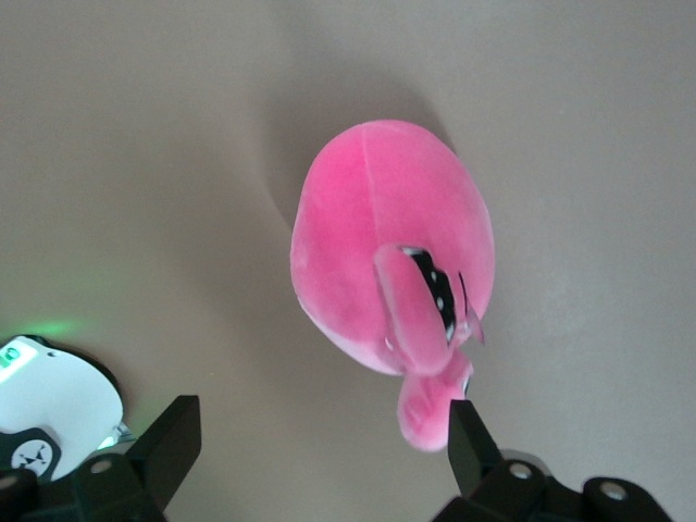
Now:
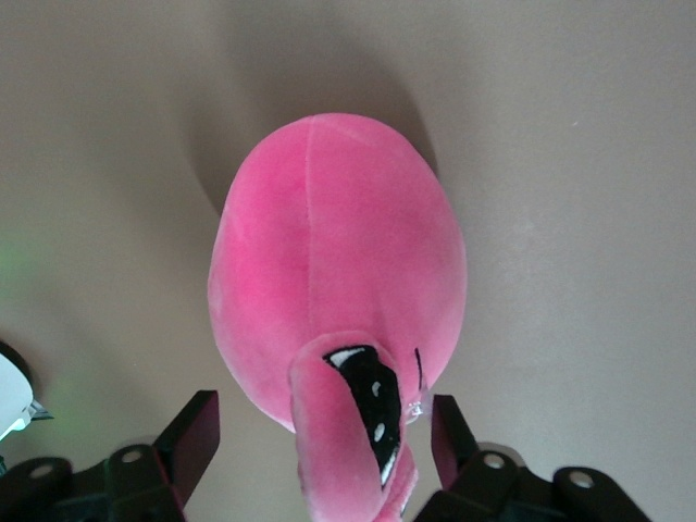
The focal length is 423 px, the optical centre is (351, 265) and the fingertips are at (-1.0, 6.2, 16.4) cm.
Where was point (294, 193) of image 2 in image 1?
[356, 168]
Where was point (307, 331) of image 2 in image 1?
[379, 244]
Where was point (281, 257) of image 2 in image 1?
[352, 211]
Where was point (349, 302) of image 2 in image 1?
[409, 233]
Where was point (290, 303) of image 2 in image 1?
[364, 239]
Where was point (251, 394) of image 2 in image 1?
[333, 325]
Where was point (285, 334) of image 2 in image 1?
[361, 260]
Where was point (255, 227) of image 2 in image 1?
[330, 196]
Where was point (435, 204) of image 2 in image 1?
[460, 172]
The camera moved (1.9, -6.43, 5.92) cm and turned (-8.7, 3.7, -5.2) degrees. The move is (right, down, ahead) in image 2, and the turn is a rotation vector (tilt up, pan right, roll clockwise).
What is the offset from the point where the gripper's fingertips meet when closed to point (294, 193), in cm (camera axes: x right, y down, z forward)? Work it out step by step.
Same point in image 1: (356, 168)
Lens distortion: small
Corrected for the turn = (356, 168) rotated by (8.7, -3.7, 5.2) degrees = (340, 97)
Shift in y = 97 - 193 = -96 px
Pixels from centre = 97 - 265 = -168 px
Depth = (focal length × move down - pixels from centre × move ahead) / shift = (423 × (-6.43) - (-168) × 5.92) / (-96) = (-2719.89 - (-994.56)) / (-96) = -1725.33 / (-96) = 18.0 cm
Right of the camera = (x - centre x) × depth / focal length = (294 - 351) × 18.0 / 423 = -2.4 cm
Down from the camera = (y - centre y) × depth / focal length = (193 - 265) × 18.0 / 423 = -3.1 cm
Offset = (right, down, depth) - fingertips = (-2.4, -3.1, 18.0) - (-1.0, 6.2, 16.4) = (-1.4, -9.3, 1.6) cm
If I closed now, would that point be between the fingertips? no
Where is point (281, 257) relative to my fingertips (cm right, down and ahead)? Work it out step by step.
Same point in image 1: (352, 211)
Lens distortion: small
Corrected for the turn = (352, 211) rotated by (8.7, -3.7, 5.2) degrees = (332, 143)
Shift in y = 143 - 257 = -114 px
Pixels from centre = 143 - 265 = -122 px
Depth = (focal length × move down - pixels from centre × move ahead) / shift = (423 × (-6.43) - (-122) × 5.92) / (-114) = (-2719.89 - (-722.24)) / (-114) = -1997.65 / (-114) = 17.5 cm
Right of the camera = (x - centre x) × depth / focal length = (281 - 351) × 17.5 / 423 = -2.9 cm
Down from the camera = (y - centre y) × depth / focal length = (257 - 265) × 17.5 / 423 = -0.3 cm
Offset = (right, down, depth) - fingertips = (-2.9, -0.3, 17.5) - (-1.0, 6.2, 16.4) = (-1.9, -6.5, 1.1) cm
If I closed now, would that point be between the fingertips? no
